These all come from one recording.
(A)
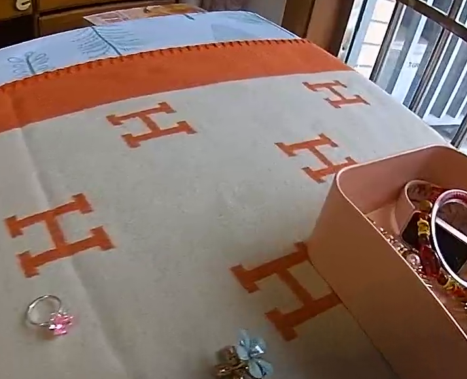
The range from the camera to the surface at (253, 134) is 11 inches.
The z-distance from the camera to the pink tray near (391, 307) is 6 inches.
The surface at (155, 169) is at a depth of 9 inches.
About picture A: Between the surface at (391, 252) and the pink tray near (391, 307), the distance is 1 inch.
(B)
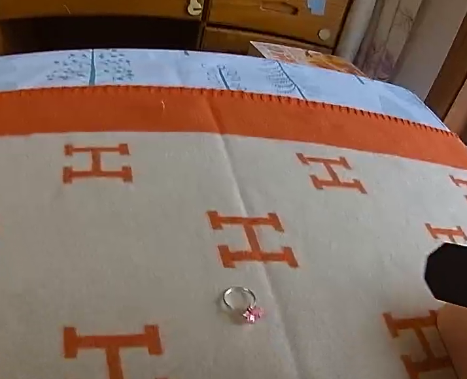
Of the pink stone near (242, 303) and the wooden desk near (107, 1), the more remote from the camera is the wooden desk.
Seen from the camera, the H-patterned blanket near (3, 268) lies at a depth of 7 inches.
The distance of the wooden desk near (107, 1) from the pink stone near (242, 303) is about 34 inches.
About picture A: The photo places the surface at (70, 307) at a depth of 6 inches.
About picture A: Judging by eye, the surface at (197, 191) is 9 inches from the camera.
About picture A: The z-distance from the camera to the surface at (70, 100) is 11 inches.
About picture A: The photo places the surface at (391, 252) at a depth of 6 inches.
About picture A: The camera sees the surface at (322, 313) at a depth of 7 inches.
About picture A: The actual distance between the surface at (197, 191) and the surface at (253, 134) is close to 3 inches.
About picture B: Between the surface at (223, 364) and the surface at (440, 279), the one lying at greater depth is the surface at (223, 364).
